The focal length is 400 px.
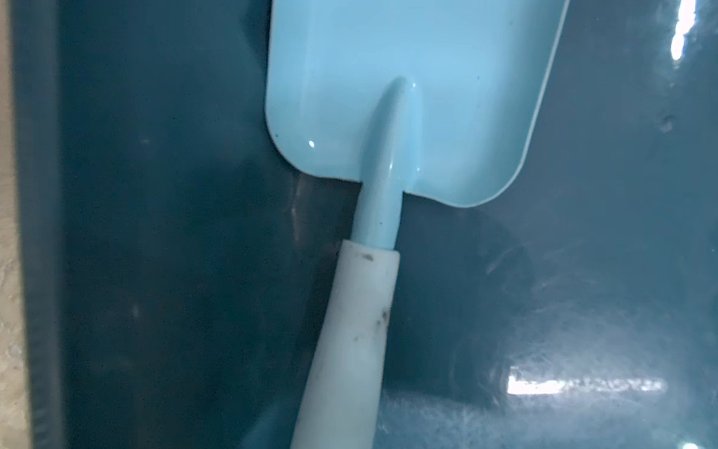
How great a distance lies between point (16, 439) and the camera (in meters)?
0.154

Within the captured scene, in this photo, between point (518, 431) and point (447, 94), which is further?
point (518, 431)

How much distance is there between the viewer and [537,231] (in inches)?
4.53

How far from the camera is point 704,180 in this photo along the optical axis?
107 mm

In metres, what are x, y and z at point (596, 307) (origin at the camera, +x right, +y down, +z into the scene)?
(0.072, 0.024, 0.117)

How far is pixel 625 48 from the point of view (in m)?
0.104

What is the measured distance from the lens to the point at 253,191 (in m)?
0.107

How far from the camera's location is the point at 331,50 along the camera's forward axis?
0.361 feet

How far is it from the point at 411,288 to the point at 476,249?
0.90 inches

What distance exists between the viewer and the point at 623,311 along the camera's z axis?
116mm

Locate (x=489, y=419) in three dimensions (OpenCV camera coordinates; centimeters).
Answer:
(4.4, 6.1, 13.0)

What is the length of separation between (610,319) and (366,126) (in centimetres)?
9.1

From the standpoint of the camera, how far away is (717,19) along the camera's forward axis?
10.0cm

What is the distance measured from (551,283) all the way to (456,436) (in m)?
0.059

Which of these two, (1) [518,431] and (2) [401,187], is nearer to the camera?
(2) [401,187]

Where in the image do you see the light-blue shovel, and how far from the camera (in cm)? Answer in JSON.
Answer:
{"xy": [417, 48], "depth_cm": 10.7}

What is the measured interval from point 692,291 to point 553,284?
0.040 m
